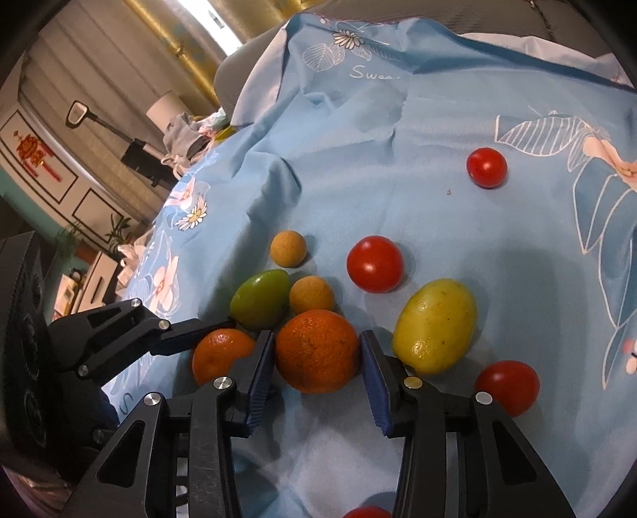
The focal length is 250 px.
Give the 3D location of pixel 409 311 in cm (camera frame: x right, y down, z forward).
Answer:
(3.8, 1.6, 9.6)

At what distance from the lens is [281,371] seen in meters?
0.107

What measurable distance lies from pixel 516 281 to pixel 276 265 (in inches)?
6.37

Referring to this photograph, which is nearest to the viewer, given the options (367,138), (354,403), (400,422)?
(400,422)

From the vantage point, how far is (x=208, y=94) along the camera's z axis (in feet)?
2.690

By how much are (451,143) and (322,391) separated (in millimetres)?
183

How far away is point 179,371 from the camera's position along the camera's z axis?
13.4 centimetres

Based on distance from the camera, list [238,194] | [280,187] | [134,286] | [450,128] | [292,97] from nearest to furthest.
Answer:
[450,128], [280,187], [238,194], [134,286], [292,97]

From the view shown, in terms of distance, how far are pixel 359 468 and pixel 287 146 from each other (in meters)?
0.315

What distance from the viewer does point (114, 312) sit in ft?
0.388

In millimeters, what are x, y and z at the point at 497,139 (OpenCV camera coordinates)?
(131, -97, 122)

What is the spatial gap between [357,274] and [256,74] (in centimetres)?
49.7

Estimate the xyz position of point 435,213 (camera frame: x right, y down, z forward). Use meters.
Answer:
(0.078, -0.039, 0.145)

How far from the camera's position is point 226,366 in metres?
0.119

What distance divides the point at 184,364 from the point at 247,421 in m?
0.098

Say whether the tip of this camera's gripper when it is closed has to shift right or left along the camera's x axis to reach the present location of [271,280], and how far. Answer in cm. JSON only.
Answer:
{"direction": "left", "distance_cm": 3.0}

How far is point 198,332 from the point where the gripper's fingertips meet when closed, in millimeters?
72

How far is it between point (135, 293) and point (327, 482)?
0.358 meters

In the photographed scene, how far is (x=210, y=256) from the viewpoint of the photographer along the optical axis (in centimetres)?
23.0

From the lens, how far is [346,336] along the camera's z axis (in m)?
0.104

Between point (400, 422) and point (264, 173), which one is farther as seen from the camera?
point (264, 173)

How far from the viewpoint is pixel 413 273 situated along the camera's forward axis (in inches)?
5.21

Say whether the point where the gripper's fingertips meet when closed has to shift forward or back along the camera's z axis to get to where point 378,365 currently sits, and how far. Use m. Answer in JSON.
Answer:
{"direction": "back", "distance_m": 0.042}

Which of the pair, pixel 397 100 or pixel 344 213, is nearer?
pixel 344 213

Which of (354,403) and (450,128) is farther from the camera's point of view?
(450,128)

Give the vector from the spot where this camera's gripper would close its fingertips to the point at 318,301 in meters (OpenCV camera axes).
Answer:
(-0.001, -0.021, 0.004)

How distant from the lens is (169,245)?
28.7cm
